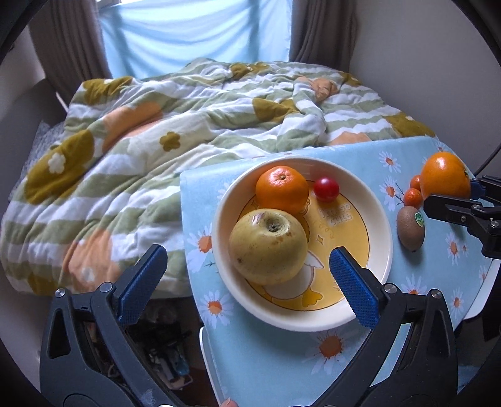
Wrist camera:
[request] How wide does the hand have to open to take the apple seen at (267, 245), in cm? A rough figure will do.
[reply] about 7cm
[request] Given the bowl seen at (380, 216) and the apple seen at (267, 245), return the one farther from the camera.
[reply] the bowl
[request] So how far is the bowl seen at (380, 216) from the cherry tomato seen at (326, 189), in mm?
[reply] about 78mm
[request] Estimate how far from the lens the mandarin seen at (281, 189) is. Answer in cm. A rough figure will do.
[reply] about 19cm
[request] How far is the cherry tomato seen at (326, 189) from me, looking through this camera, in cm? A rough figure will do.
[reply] about 22cm
